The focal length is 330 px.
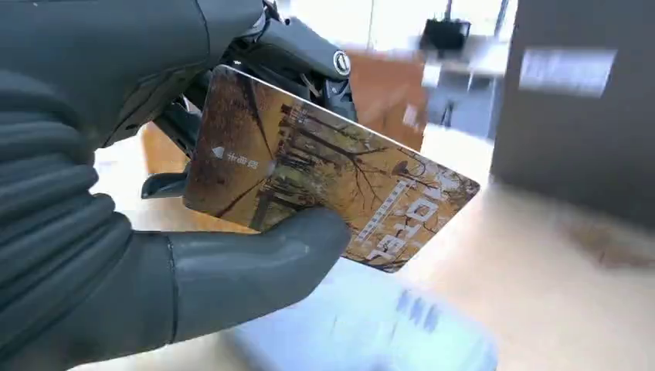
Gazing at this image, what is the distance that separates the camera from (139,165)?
360mm

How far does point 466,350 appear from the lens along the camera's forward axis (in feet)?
0.485
